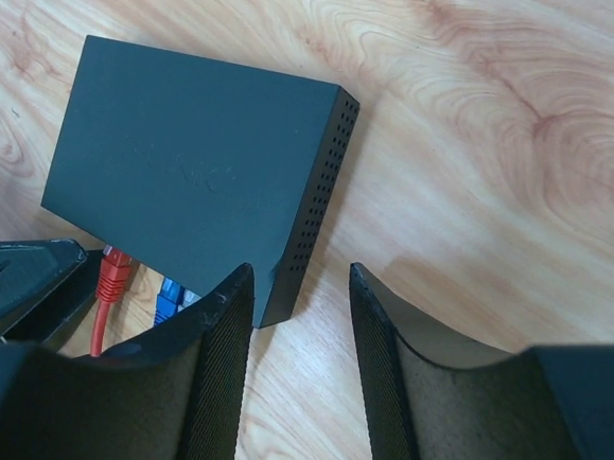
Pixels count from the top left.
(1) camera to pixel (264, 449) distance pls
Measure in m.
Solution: approx. 0.187 metres
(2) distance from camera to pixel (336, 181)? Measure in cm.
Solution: approx. 17.6 centimetres
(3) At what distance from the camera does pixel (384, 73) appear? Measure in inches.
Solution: approx. 6.6 inches
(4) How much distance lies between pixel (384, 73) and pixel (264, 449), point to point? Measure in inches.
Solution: approx. 6.8 inches
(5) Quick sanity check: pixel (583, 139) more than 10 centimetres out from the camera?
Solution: yes
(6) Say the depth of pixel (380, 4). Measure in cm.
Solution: approx. 17.0 centimetres
